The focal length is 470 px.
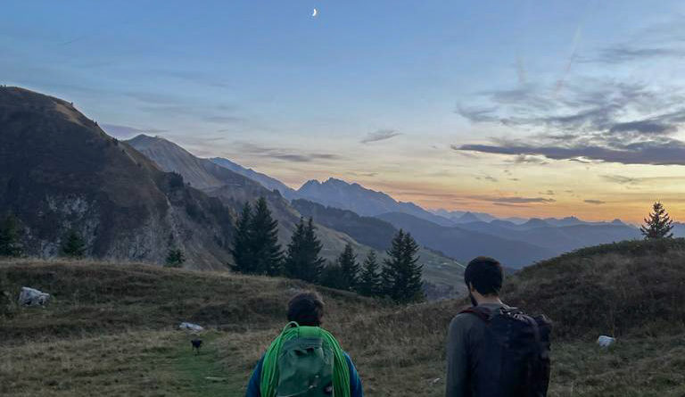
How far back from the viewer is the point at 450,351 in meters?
4.38

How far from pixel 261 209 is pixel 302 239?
7.61 meters

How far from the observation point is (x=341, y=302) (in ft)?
112

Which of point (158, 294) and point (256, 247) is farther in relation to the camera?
point (256, 247)

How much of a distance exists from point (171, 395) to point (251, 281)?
2272 cm

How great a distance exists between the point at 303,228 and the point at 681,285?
56286mm

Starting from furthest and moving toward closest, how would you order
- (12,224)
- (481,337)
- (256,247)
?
1. (256,247)
2. (12,224)
3. (481,337)

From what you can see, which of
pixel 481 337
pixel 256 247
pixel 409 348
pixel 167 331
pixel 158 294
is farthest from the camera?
pixel 256 247

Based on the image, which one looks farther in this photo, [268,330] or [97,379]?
[268,330]

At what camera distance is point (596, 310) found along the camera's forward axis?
651 inches

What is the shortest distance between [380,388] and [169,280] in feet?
76.3

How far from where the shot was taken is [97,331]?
869 inches

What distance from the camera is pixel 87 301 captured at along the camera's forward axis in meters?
26.6

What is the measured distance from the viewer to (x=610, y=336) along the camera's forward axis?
14.9 m

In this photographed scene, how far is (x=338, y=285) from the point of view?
192ft

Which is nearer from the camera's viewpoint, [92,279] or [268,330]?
[268,330]

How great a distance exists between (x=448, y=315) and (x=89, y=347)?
1410 centimetres

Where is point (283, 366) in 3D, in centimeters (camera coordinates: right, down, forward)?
(-50, 141, 393)

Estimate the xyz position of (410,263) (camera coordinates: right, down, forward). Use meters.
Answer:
(8.50, 8.11, 58.34)

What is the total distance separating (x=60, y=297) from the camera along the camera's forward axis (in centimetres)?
2656

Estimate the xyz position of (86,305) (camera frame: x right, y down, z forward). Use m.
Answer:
(-13.90, 5.80, 25.39)

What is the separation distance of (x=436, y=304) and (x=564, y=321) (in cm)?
737

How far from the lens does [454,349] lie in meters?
4.32
